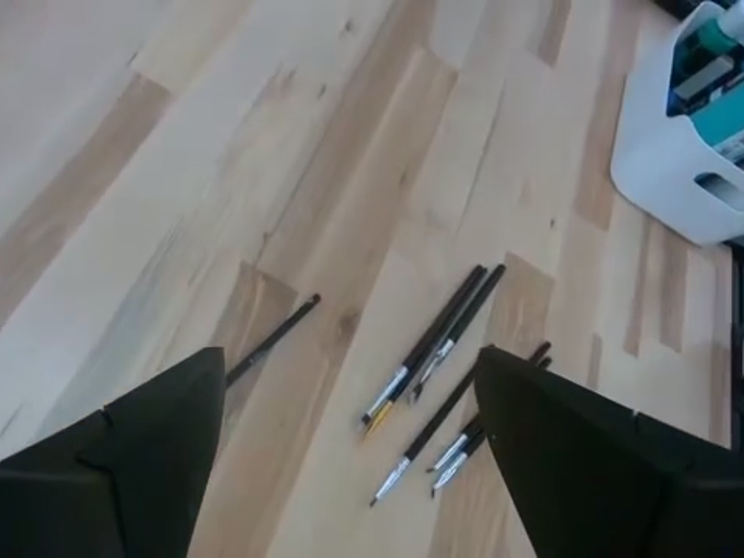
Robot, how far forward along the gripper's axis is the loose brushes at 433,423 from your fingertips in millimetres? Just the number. 169
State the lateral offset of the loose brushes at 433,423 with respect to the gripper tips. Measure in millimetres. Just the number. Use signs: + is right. +63
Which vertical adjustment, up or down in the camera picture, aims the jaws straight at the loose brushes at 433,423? down
